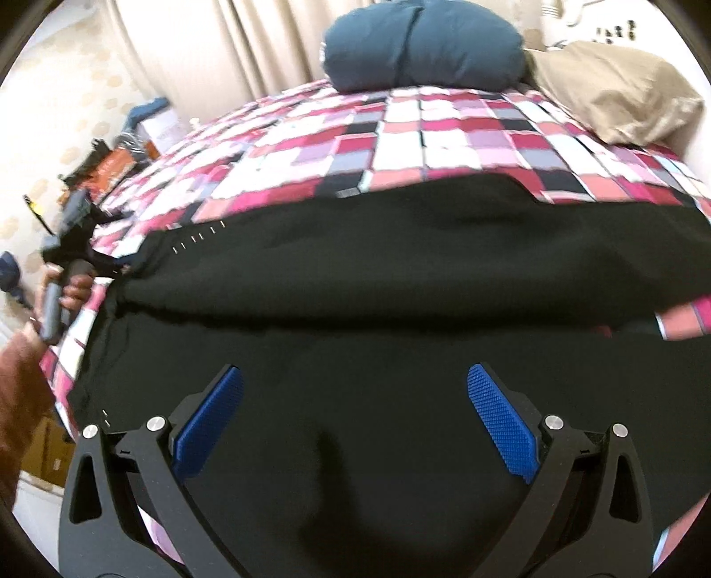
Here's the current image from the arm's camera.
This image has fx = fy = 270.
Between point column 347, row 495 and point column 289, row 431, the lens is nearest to point column 347, row 495.
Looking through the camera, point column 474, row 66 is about 0.43 m away.
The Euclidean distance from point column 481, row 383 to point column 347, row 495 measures 0.09 m.
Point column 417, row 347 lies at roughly 0.16 m from the camera.
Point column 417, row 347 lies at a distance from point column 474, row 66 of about 0.64 m.
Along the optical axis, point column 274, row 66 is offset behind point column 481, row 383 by 1.01 m.
